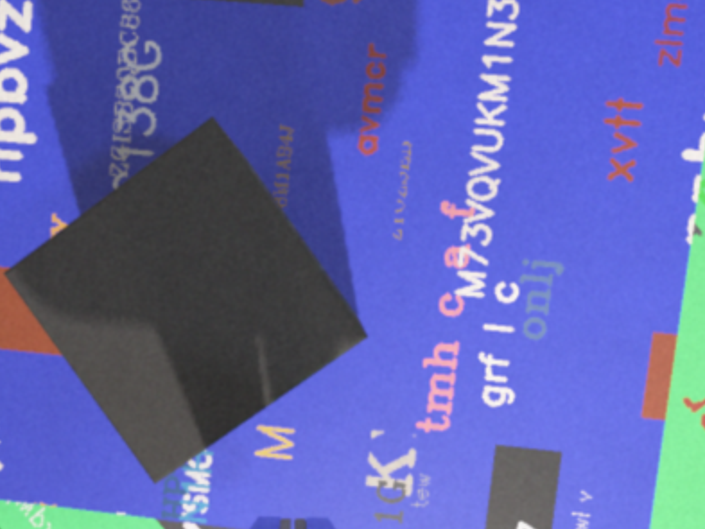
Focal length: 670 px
The spot at pixel (476, 20) sits 18.2 cm from the camera.
The cube at pixel (185, 302) appears at a camera distance of 12.7 cm.
Measured from the camera, the book at pixel (382, 138) is 18.1 cm away.
The distance of the cube at pixel (185, 302) from the book at pixel (382, 138) is about 7.8 cm.
The spot at pixel (336, 452) is at a depth of 18.0 cm.
The photo places the spot at pixel (644, 287) at a depth of 18.2 cm.
